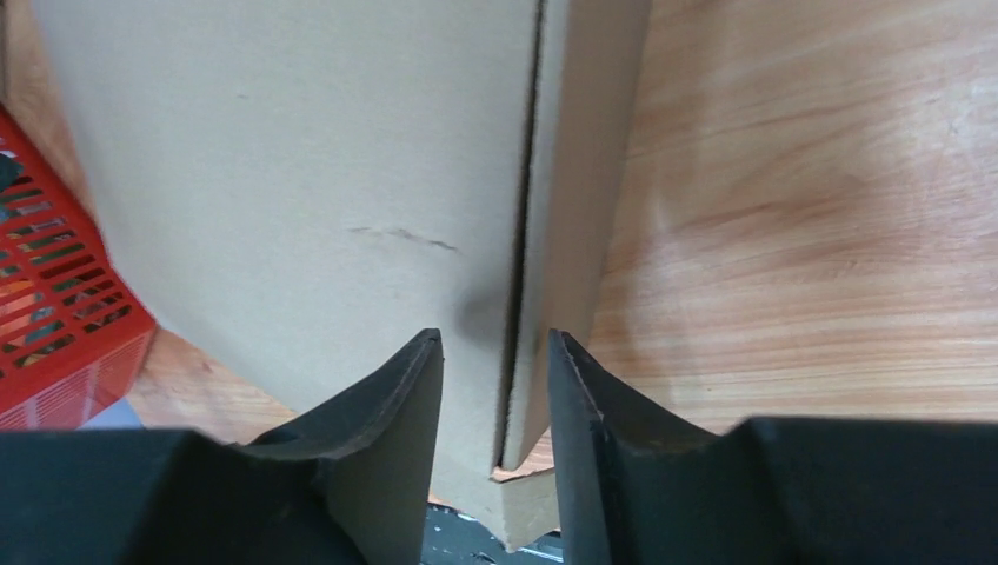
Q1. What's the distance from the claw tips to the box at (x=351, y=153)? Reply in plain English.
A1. The gap between the jaw tips and the box at (x=351, y=153) is about 6.8 cm.

